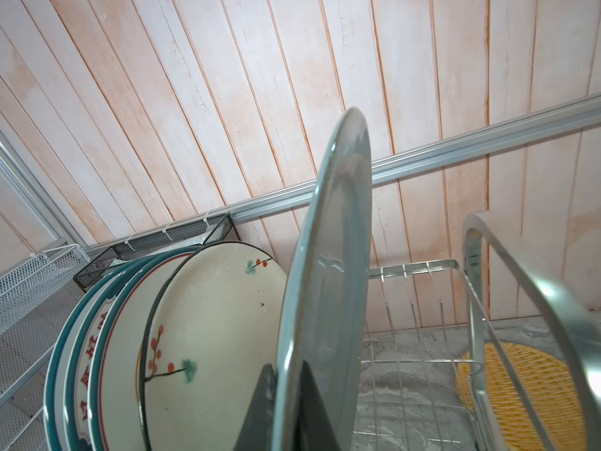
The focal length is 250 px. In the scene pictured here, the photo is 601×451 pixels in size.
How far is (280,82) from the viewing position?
44.0 cm

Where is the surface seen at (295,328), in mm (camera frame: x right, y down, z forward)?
(-2, 32, 82)

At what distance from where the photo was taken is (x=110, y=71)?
45.8 cm

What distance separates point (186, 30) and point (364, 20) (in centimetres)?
28.9

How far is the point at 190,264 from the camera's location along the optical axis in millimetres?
181

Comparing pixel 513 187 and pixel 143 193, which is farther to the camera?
pixel 143 193

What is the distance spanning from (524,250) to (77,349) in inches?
11.02

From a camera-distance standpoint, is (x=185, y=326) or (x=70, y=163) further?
(x=70, y=163)

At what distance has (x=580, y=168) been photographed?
1.442 ft

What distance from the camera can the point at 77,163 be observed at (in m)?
0.542

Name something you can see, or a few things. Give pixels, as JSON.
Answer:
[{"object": "grey-blue plate", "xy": [325, 273]}]

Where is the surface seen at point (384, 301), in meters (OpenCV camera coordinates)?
(0.194, 0.169, 0.603)

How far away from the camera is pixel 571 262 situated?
506mm

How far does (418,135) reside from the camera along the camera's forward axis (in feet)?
1.469

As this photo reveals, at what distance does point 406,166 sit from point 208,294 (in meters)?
0.374

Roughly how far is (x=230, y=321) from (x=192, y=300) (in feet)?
0.135

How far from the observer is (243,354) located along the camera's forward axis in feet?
0.670

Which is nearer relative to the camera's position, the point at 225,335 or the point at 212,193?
the point at 225,335
